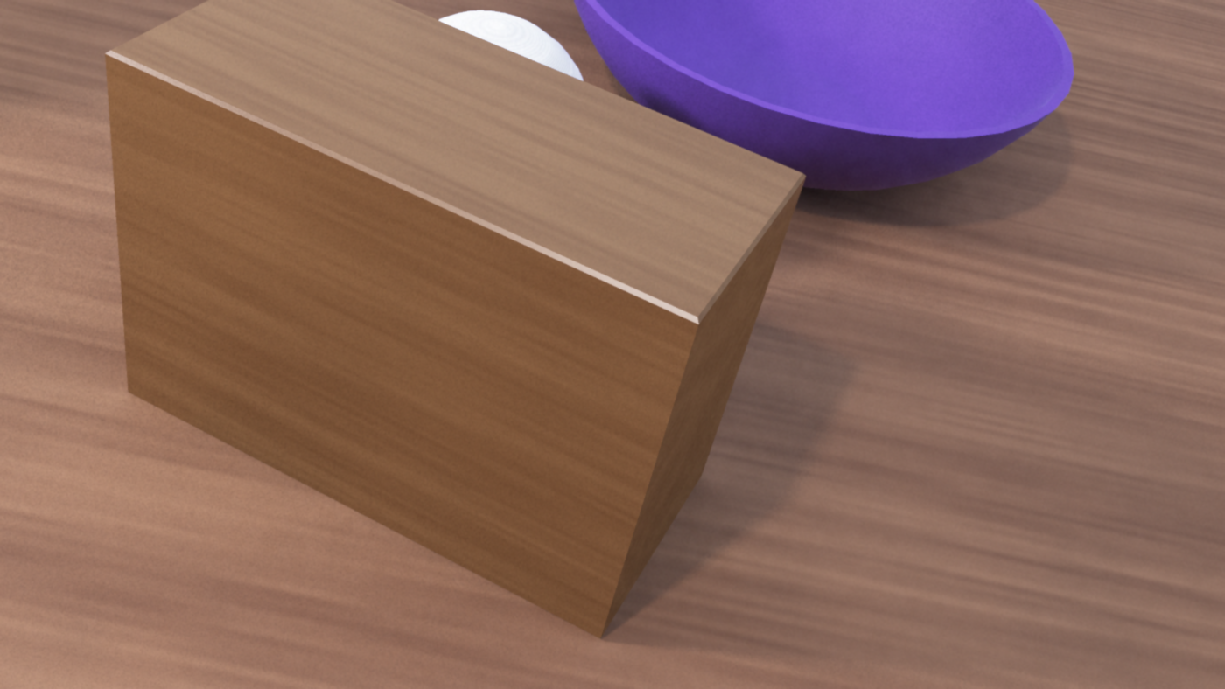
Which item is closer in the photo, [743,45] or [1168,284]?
[1168,284]

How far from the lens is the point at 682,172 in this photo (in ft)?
0.772

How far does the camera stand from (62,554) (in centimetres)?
24.9

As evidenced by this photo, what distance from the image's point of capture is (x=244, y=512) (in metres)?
0.265

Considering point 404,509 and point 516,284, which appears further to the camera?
point 404,509

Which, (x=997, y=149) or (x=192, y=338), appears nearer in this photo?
(x=192, y=338)

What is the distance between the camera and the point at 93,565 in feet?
0.817

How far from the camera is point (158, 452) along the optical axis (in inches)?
10.74

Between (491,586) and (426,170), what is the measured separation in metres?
0.090

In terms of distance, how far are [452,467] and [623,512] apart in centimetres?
3.6

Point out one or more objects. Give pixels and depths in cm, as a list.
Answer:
- block (437,281): 22.4 cm

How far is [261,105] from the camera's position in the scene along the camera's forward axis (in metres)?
0.225

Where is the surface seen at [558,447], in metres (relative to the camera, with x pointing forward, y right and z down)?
(0.233, -0.010, 0.019)

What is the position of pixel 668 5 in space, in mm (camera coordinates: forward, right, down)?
(445, 19, -116)

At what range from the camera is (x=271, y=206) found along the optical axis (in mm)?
232

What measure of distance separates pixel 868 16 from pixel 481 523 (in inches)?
11.05

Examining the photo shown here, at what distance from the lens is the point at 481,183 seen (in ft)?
0.724

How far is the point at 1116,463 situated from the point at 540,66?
183 mm
